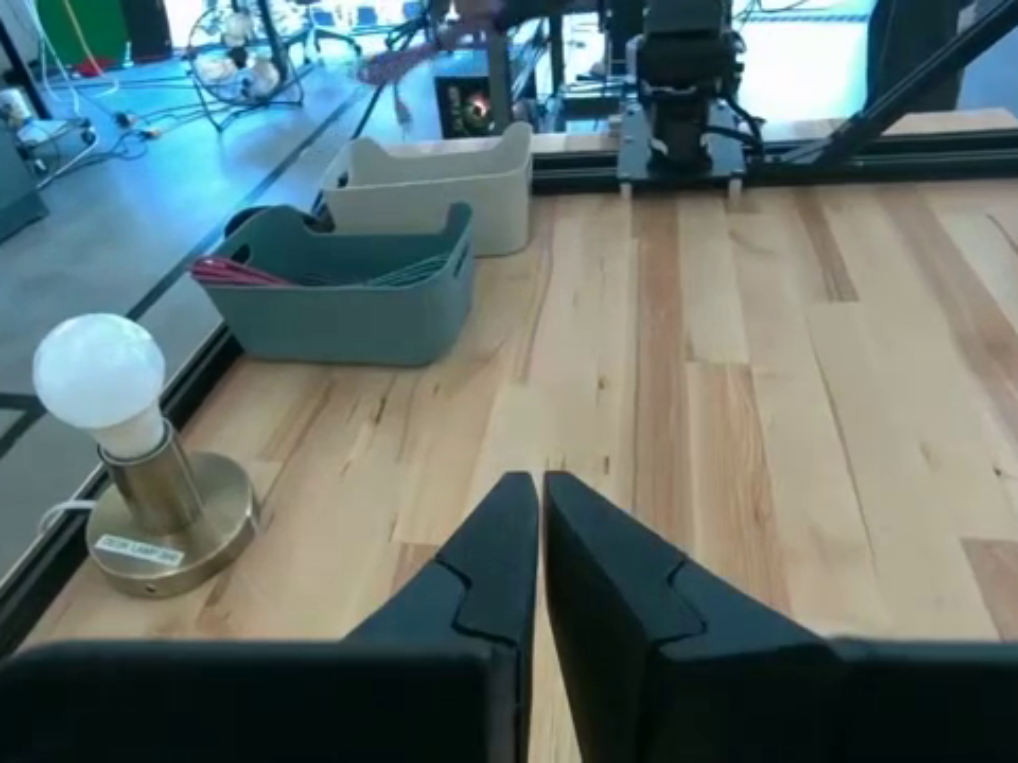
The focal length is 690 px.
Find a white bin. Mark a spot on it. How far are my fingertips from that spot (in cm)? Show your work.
Where the fingertips would meet: pixel (541, 508), depth ≈ 11.0 cm
White bin: pixel (399, 191), depth ≈ 60.3 cm
Forward = object depth - fingertip depth = 60.3 - 11.0 = 49.3 cm
Right of the fingertips ≈ -7.8 cm
Down from the fingertips ≈ -19.2 cm
Total distance = √(forward² + right² + down²) = √(49.3² + (-7.8)² + (-19.2)²) = 53.5 cm
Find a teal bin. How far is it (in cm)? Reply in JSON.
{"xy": [348, 318], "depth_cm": 50.6}
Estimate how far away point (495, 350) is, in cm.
54.2
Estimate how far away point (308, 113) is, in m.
3.975
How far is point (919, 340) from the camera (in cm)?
48.3
